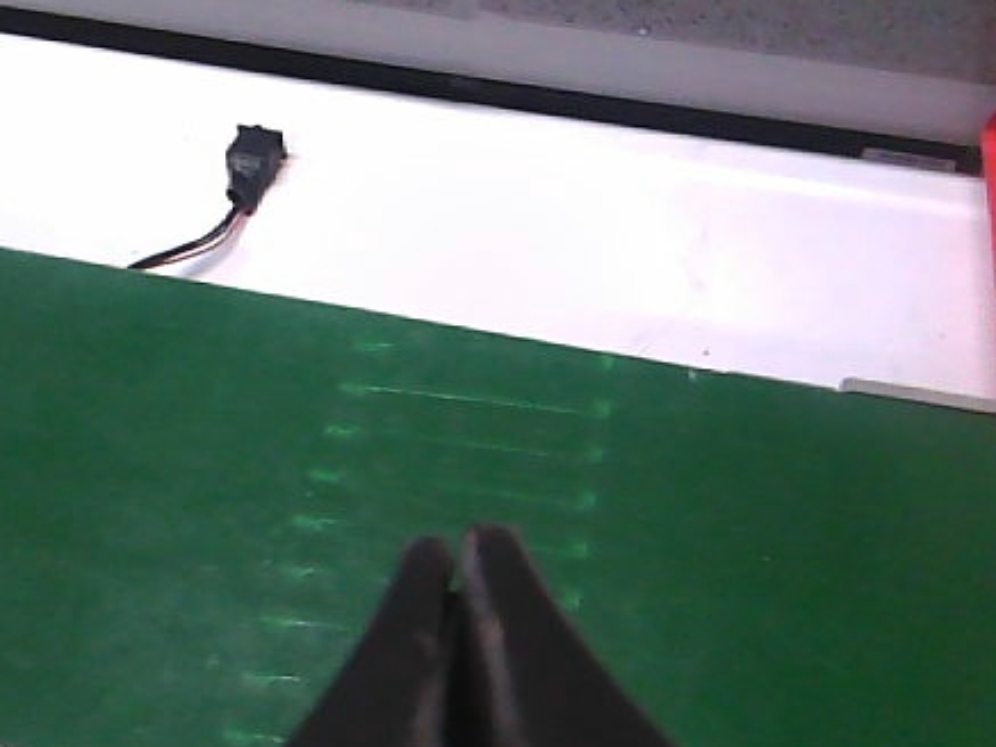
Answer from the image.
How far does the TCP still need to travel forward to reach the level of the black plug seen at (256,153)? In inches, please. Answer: 14.5 inches
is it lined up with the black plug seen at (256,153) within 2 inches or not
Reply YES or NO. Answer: NO
